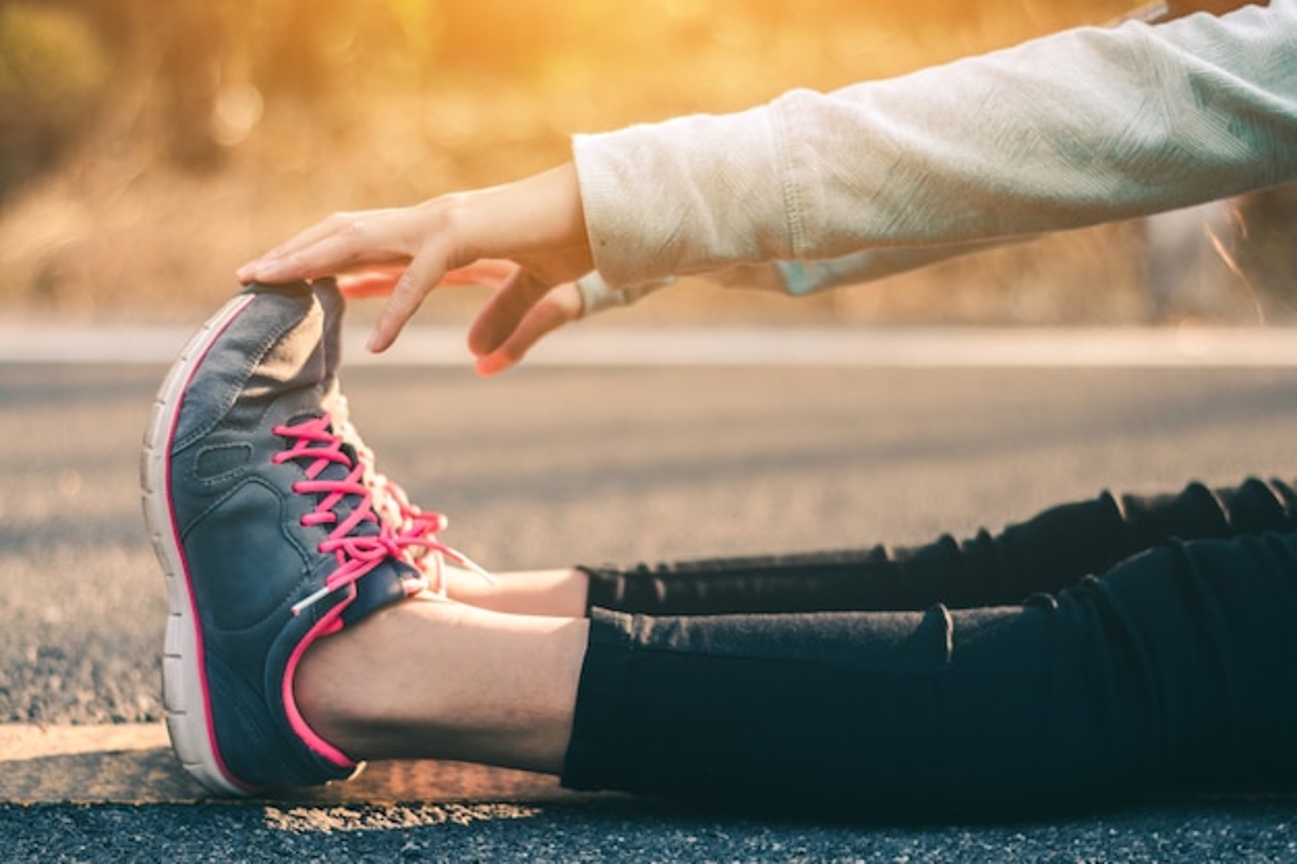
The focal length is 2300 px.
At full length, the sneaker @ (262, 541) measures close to 26 centimeters.
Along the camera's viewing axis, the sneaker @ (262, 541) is 118 centimeters out.
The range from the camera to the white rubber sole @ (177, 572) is 118 centimeters.
